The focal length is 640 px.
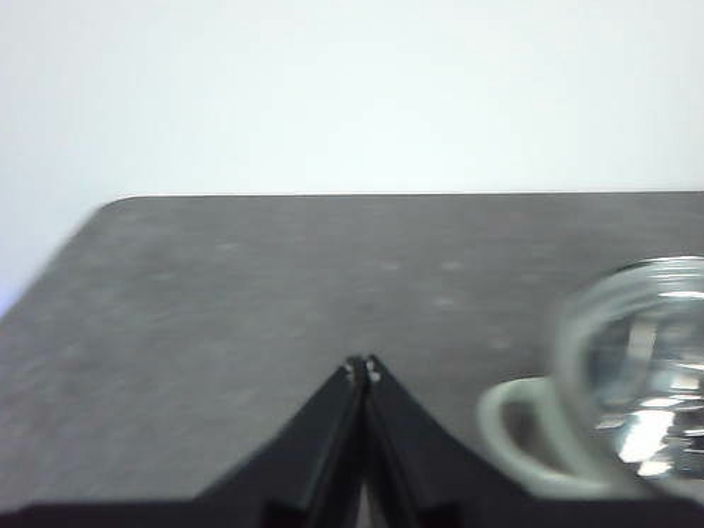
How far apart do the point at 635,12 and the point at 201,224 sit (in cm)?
57.2

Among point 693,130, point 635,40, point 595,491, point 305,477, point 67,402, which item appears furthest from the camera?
point 693,130

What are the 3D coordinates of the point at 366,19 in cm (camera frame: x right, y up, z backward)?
(1.7, 28.7, -74.6)

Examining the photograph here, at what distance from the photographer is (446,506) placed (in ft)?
0.219

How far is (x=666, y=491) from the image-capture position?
0.826 feet

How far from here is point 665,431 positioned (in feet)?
1.342

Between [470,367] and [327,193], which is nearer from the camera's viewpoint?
[470,367]

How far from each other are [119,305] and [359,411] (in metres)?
0.554

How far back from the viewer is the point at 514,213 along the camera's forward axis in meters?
0.786

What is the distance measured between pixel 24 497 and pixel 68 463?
0.109 feet

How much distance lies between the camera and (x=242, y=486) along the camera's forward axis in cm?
8.3

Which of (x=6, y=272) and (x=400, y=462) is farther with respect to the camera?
(x=6, y=272)

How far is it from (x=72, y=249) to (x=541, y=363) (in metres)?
0.511

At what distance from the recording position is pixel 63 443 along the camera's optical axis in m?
0.460

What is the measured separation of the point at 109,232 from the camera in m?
0.754

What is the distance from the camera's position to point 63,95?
2.527 feet

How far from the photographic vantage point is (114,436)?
0.465 meters

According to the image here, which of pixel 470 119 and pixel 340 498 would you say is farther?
pixel 470 119

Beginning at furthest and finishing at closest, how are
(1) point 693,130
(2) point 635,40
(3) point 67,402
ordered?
(1) point 693,130 > (2) point 635,40 > (3) point 67,402

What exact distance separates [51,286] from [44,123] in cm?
24.8

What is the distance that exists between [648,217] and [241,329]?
50.9cm

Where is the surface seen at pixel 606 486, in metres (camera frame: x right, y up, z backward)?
(0.103, -0.090, -0.262)

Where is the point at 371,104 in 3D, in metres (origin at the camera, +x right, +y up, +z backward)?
(0.025, 0.200, -0.797)
